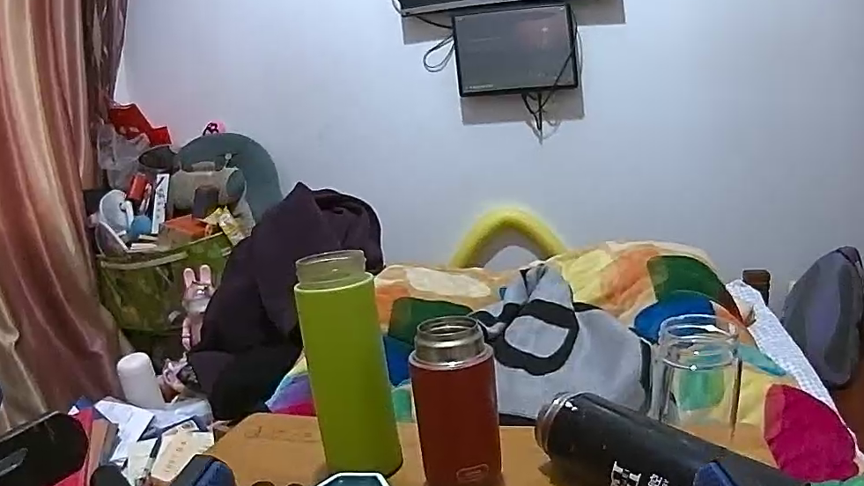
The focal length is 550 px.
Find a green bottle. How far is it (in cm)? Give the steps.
Position in the image: (337, 312)
Edge pixels: (309, 371), (385, 359)
Size in pixels = sqrt((385 - 309)**2 + (371 - 359)**2) = 77 px
Real size ~ 5.9 cm
Distance = focal length * real size / size in pixels = 550 * 5.9 / 77 = 42.1 cm
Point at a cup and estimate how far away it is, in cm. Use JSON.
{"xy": [694, 392], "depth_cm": 35.3}
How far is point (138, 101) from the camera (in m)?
2.035
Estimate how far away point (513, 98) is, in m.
1.761
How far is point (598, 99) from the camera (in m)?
1.701
